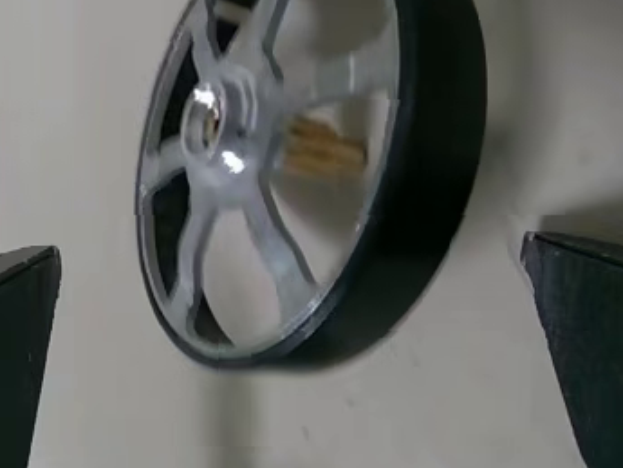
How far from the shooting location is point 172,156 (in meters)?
0.139

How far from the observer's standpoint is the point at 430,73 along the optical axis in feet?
0.329

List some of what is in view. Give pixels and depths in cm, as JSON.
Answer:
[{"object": "spoked rotor", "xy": [313, 132], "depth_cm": 12.3}]

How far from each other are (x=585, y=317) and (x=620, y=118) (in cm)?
3.1

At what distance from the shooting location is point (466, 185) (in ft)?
0.356

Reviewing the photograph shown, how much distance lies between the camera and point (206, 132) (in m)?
0.121

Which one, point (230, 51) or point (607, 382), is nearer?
point (607, 382)

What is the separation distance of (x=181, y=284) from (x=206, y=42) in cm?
4.5

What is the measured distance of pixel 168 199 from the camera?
14.2 cm

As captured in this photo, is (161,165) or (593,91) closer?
(593,91)

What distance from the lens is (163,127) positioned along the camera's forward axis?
14.4 cm

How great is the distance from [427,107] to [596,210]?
0.031m

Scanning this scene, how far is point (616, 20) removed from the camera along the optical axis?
0.103 m

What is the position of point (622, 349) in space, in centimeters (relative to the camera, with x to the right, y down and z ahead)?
(3.6, 1.3, 8.8)

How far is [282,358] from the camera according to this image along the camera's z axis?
0.353ft

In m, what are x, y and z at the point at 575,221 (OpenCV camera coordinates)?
(0.039, -0.002, 0.112)
